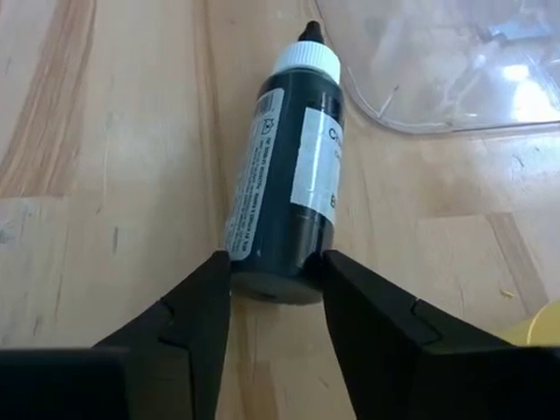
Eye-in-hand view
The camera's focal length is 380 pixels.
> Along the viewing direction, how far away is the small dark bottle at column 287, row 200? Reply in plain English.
The small dark bottle at column 287, row 200 lies at roughly 0.110 metres from the camera.
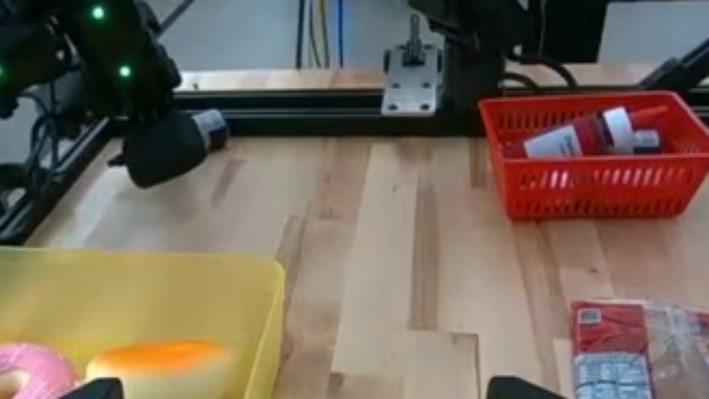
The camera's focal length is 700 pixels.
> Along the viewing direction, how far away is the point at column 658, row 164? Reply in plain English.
The point at column 658, row 164 lies at roughly 0.526 metres from the camera.
